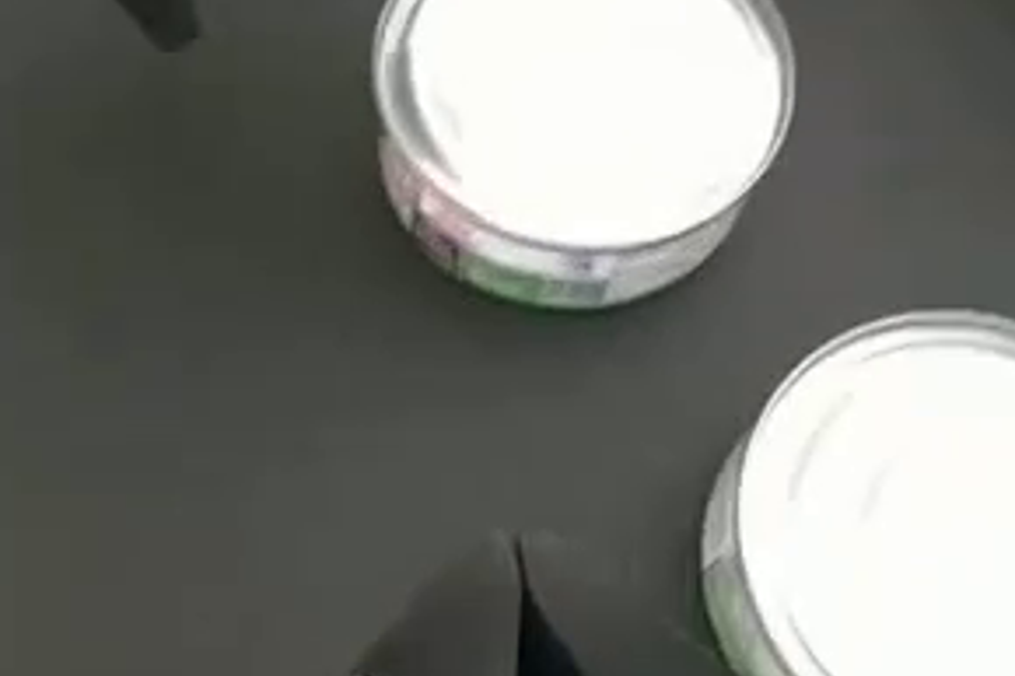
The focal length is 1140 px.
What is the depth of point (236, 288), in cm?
25.2
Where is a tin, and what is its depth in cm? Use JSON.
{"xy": [582, 36], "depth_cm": 23.9}
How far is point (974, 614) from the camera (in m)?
0.20
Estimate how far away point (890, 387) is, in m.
0.21
